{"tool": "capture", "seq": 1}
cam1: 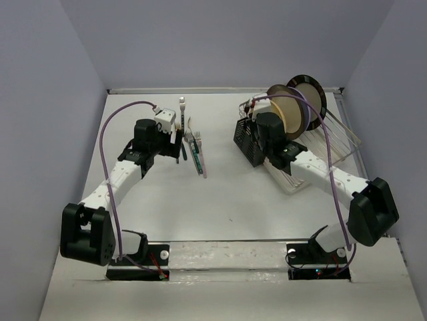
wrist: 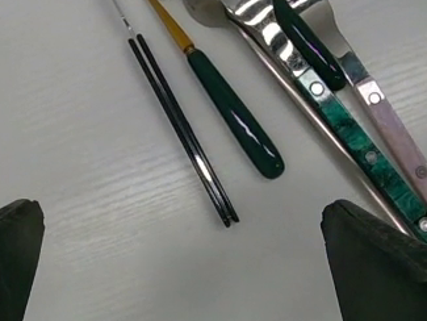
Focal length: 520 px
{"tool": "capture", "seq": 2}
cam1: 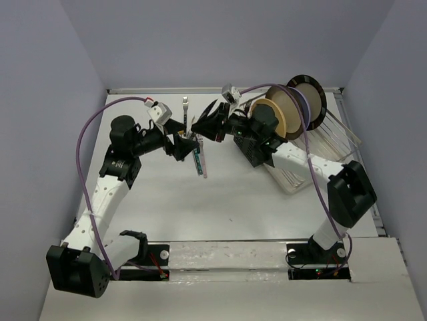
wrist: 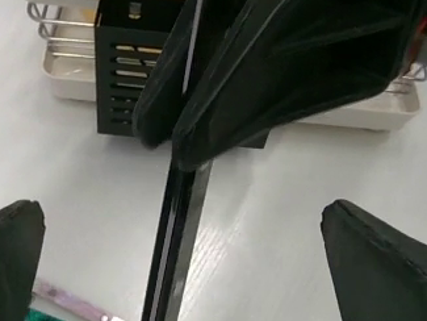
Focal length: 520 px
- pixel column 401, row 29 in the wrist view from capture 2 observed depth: 6.0 inches
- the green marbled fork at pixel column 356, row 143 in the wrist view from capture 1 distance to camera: 10.8 inches
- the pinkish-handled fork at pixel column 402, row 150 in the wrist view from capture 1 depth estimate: 10.9 inches
